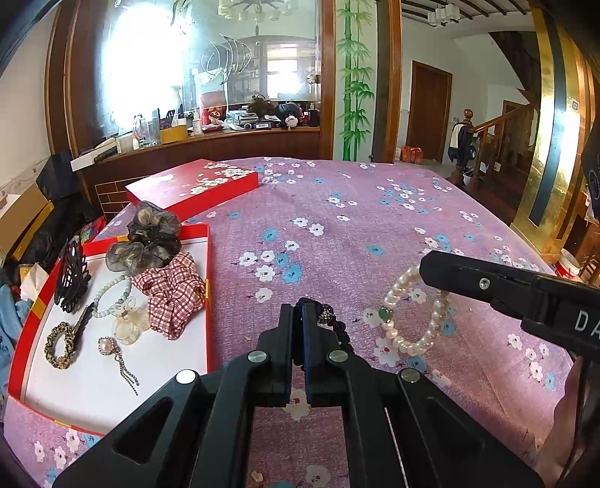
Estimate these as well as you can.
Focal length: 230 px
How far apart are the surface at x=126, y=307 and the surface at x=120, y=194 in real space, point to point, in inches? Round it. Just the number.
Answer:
37
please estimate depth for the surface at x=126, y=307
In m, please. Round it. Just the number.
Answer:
0.17
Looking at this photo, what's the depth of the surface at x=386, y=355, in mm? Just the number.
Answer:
173
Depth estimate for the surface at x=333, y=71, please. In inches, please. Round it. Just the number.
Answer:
24
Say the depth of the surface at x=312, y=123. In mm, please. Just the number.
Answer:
727
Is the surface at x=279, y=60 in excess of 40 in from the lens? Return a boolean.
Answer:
false
